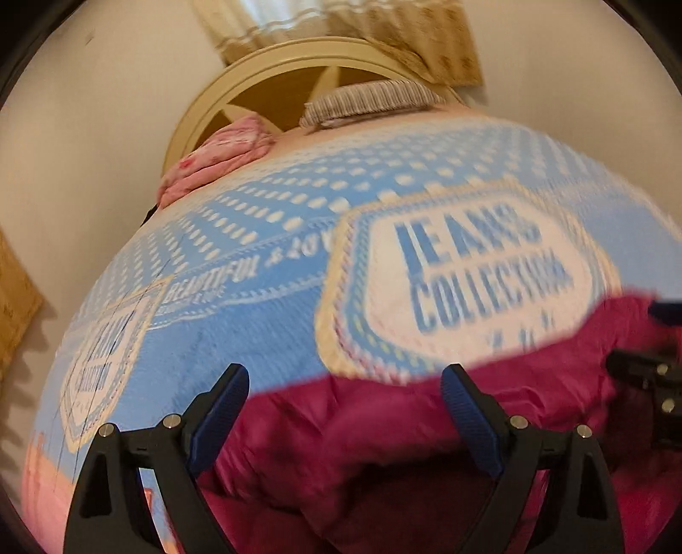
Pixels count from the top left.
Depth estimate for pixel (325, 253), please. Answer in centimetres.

Around 29.7 centimetres.

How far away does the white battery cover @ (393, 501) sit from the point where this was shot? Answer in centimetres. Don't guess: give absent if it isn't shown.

absent

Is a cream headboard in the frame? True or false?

True.

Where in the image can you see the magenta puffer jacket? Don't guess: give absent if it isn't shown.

(383, 447)

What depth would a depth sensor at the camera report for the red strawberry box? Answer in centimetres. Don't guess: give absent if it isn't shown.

absent

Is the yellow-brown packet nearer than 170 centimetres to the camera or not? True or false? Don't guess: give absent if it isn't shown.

absent

